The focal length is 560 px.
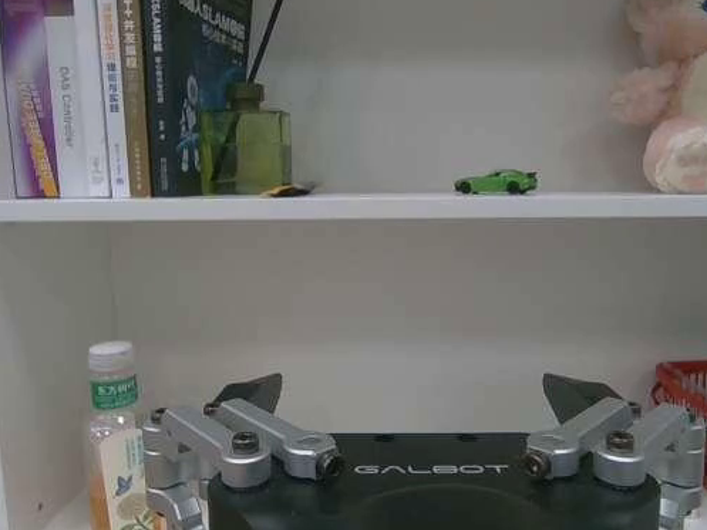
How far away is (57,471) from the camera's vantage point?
63.0cm

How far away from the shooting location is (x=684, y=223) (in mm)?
702

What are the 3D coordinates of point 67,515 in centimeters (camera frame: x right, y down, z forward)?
(-31.1, 27.3, 62.9)

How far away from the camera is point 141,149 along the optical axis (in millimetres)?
538

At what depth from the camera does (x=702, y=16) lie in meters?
0.570

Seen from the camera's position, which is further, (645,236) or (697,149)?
(645,236)

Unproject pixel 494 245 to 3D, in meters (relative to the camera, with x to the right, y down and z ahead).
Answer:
(0.184, -0.026, 0.720)

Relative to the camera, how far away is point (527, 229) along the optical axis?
0.713 metres

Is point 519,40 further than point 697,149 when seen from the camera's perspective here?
Yes

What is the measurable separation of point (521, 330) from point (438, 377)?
12.7 centimetres

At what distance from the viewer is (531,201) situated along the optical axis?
1.555 ft

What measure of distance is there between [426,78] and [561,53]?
0.171 m

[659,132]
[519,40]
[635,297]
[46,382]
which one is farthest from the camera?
[635,297]

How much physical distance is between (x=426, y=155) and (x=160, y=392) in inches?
18.78

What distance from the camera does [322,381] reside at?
760 mm

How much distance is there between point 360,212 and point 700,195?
0.322 m

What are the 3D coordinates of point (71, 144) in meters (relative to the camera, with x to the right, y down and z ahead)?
(-0.268, -0.116, 0.546)

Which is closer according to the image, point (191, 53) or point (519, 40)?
point (191, 53)

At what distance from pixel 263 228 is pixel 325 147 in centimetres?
13.0

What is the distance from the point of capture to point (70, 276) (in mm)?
655

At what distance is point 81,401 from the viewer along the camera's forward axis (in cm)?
68.1

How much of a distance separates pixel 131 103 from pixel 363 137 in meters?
0.282

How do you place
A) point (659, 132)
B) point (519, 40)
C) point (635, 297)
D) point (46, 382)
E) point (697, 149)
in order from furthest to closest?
point (635, 297), point (519, 40), point (46, 382), point (659, 132), point (697, 149)
